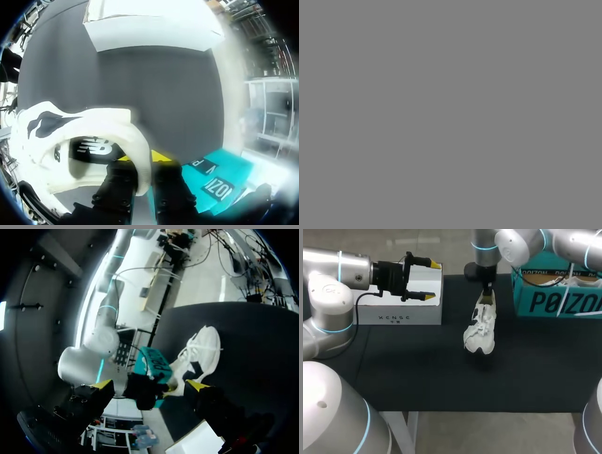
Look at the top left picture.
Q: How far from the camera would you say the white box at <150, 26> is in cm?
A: 12.6 cm
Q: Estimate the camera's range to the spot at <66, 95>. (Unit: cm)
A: 16.5 cm
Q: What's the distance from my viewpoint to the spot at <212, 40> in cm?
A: 15.9 cm
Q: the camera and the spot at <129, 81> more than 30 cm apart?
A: Nope
